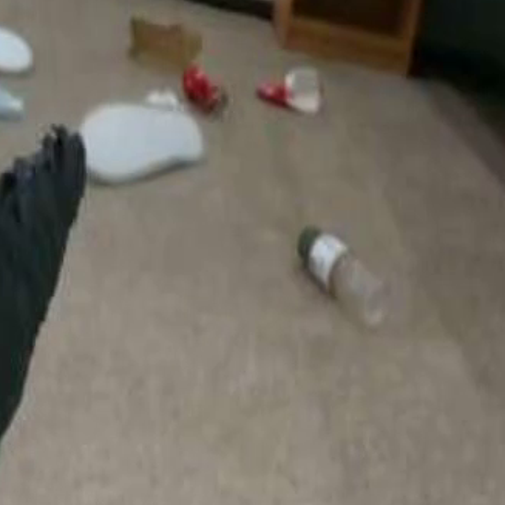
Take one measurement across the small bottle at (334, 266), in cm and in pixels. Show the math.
True size ~ 16.5 cm
Edges: (301, 233), (384, 316)
Size in the image = sqrt((384 - 301)**2 + (316 - 233)**2) = 117 px
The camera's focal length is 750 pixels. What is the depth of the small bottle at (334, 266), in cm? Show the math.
Distance from the camera = focal length * true size / size in the image = 750 * 16.5 / 117 = 105.8 cm
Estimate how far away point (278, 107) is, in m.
1.817
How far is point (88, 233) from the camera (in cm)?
109.4
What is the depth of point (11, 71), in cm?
154.8
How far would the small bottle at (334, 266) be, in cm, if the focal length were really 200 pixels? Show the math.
Distance from the camera = focal length * true size / size in the image = 200 * 16.5 / 117 = 28.2 cm
